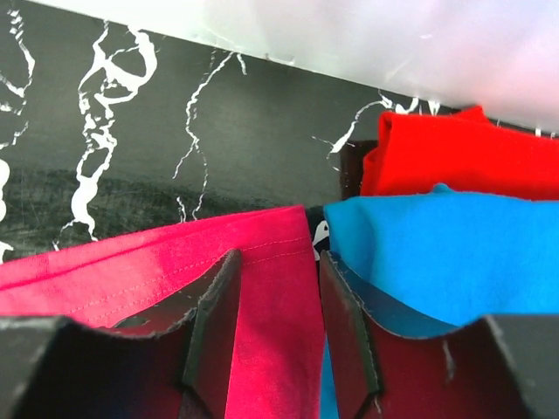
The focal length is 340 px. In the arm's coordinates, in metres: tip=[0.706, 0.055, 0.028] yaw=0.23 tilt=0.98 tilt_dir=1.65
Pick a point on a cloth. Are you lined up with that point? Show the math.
Cloth: pixel (100, 283)
Going straight down, the gripper lands at: (278, 257)
Gap right in the picture ≈ -0.073 m
Gap up in the picture ≈ -0.010 m
Picture right, in the arm's axes = (cos(yaw), sin(yaw)) = (cos(0.23), sin(0.23)) = (0.974, 0.228)
Picture up, in the arm's axes = (-sin(yaw), cos(yaw)) = (-0.228, 0.974)
Move = gap right × picture right + gap up × picture up = -0.073 × (0.974, 0.228) + (-0.010) × (-0.228, 0.974) = (-0.069, -0.026) m
Target = tip + move = (0.706, 0.055) + (-0.069, -0.026) = (0.637, 0.029) m
Distance to move = √((-0.069)² + (-0.026)²) = 0.074 m
Lined up (within 0.02 m)? 0.074 ≥ 0.02, so no
